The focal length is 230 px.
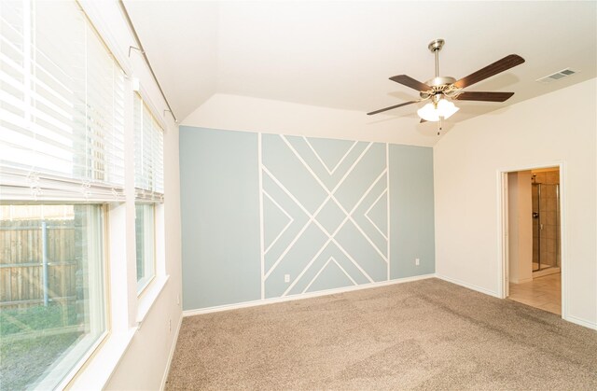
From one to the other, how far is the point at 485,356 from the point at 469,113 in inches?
136

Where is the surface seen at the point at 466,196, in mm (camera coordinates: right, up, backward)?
(3028, -17, -4180)

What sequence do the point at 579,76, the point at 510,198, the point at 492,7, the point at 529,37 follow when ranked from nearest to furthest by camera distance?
the point at 492,7, the point at 529,37, the point at 579,76, the point at 510,198

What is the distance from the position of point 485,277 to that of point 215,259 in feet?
14.3

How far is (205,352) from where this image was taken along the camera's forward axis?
2.45m

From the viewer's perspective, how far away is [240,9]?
1.66 meters

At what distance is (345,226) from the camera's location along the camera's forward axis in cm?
413

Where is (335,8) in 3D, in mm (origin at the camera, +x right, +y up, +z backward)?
(265, 1344, -1674)

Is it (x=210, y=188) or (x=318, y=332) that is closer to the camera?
(x=318, y=332)

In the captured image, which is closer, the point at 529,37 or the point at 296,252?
the point at 529,37

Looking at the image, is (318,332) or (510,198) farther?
(510,198)

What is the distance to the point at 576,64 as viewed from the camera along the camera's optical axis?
8.07 feet

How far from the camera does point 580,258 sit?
2883mm

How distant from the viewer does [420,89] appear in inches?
72.7

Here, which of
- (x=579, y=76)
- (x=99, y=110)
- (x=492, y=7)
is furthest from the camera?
(x=579, y=76)

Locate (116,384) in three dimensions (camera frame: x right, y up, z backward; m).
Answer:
(-0.87, -0.91, -1.11)

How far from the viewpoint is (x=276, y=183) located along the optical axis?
371 cm

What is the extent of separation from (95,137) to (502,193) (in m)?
4.92

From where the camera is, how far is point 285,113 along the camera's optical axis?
11.0ft

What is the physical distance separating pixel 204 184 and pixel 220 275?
1352 mm

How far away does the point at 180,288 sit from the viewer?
305 cm

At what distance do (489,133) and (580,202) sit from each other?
1.49 metres

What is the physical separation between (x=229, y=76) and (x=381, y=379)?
3.31 m
